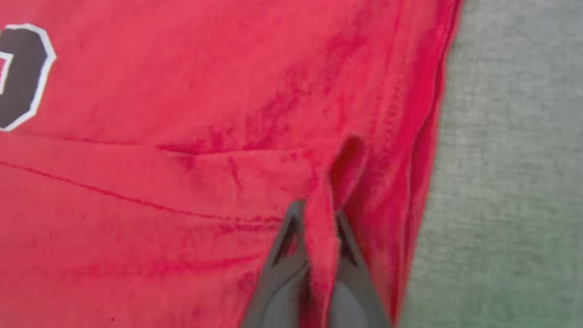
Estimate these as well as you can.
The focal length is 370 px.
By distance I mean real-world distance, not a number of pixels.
[INFO] line length pixel 361,1 to pixel 42,123: 5 inches
[INFO] pixel 42,123 vs pixel 16,12 farther: pixel 16,12
[INFO] pixel 180,61 camera distance: 5 inches
[INFO] pixel 361,1 camera depth: 4 inches
